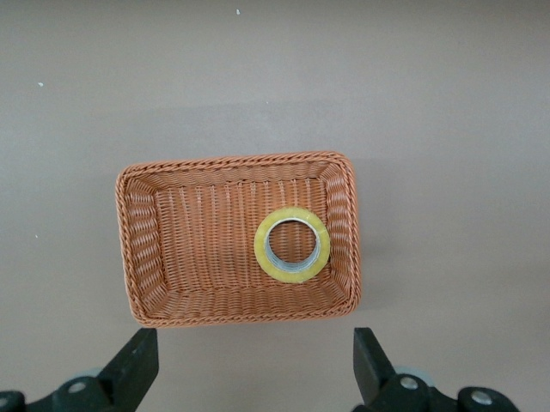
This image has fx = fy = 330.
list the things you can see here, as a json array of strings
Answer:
["brown woven basket", "roll of yellow tape", "black gripper fingers", "grey surface"]
Find the distance between the basket located at (137, 249) and the spot at (384, 293). Reply in plain English.
Answer:
The segment joining the basket located at (137, 249) and the spot at (384, 293) has a length of 0.399 meters.
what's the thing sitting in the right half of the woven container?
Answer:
a roll of yellow tape
Let me know the depth of the basket located at (137, 249). Reply in plain English.
Answer:
The picture puts the basket located at (137, 249) at a depth of 0.495 meters.
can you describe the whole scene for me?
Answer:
a rectangular brown woven basket sits on a plain grey surface with a roll of yellow tape inside it. two black gripper fingers poke in from the bottom corners of the view. there are a few tiny white specks on the surface, but otherwise it's clear.
What is the depth value of the spot at (454, 245)? Reply in plain English.
Answer:
The distance from the camera to the spot at (454, 245) is 0.546 meters.
For this image, determine the depth of the spot at (198, 156). Reply in plain English.
Answer:
Looking through the camera, the spot at (198, 156) is about 0.530 meters away.
